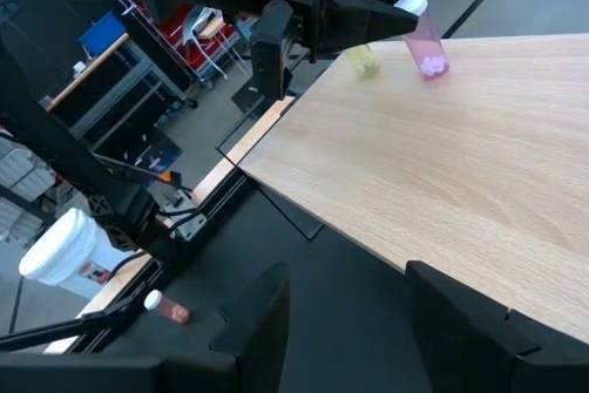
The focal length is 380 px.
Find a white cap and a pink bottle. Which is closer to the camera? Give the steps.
White cap: pixel (153, 298), depth: about 51.3 cm
Pink bottle: pixel (421, 40), depth: about 27.8 cm
Depths: 27.8 < 51.3
Answer: pink bottle
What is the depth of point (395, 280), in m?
0.386
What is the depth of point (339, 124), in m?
0.343
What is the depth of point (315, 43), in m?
0.271
